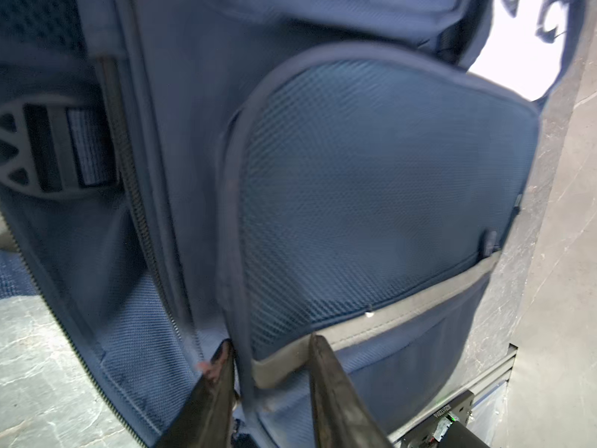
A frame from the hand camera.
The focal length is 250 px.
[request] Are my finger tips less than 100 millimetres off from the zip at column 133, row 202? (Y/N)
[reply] Y.
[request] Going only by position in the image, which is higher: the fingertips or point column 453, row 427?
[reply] The fingertips.
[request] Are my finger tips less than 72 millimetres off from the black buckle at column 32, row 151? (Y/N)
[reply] N.
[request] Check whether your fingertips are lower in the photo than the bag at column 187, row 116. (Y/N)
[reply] Y.
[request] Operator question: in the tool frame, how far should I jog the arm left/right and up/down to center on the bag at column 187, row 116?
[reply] 26 millimetres left, then 78 millimetres up.
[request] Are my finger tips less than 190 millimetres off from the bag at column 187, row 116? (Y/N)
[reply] Y.
